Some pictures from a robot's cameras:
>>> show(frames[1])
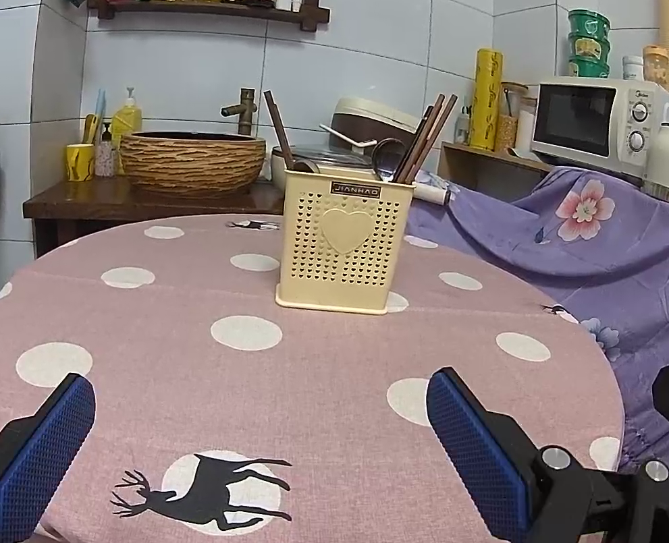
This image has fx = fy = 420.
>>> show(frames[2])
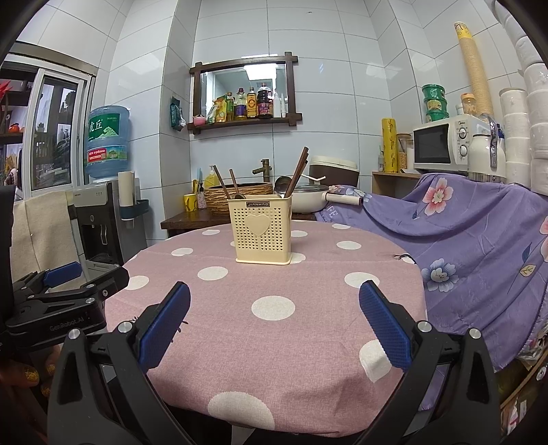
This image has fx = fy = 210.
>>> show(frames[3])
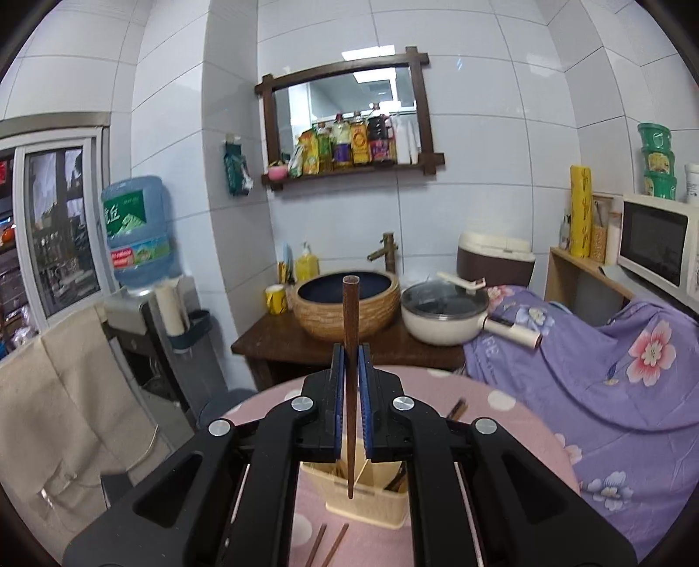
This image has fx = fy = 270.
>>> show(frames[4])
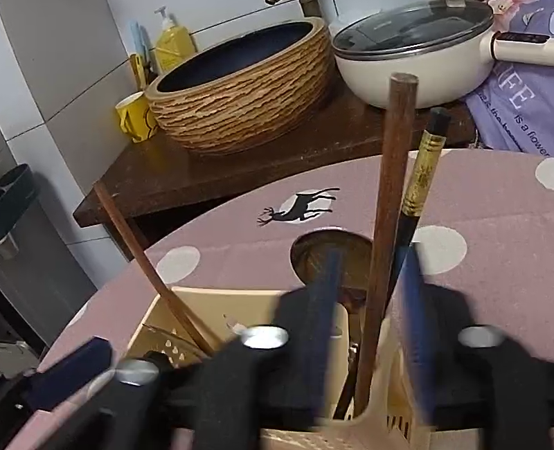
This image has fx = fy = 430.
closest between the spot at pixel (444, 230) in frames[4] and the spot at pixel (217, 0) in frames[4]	spot at pixel (444, 230) in frames[4]
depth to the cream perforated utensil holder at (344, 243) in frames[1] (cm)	45.1
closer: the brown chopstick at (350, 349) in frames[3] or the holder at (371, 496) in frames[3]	brown chopstick
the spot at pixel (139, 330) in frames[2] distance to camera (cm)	6.3
